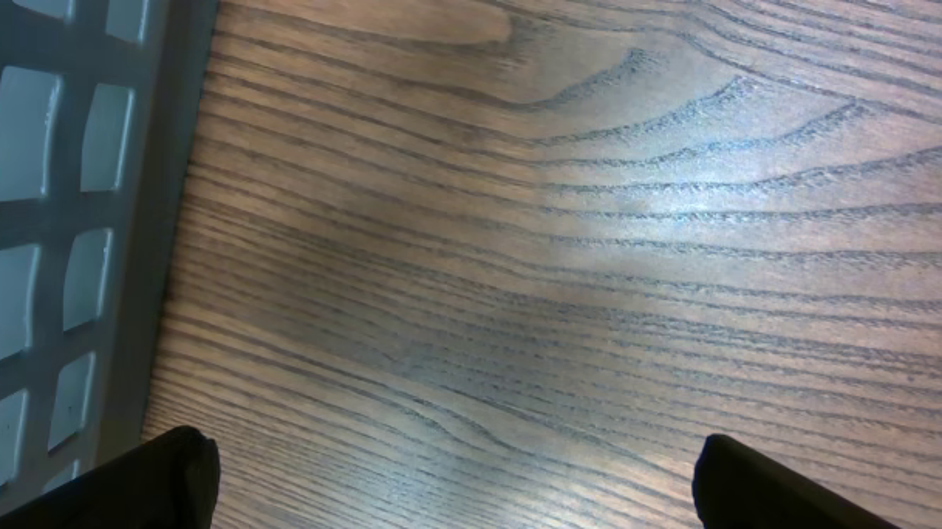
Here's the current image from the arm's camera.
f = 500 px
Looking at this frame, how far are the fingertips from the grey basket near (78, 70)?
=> About 110 mm.
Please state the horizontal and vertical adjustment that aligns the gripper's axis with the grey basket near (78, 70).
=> Left: 77 mm, up: 66 mm.
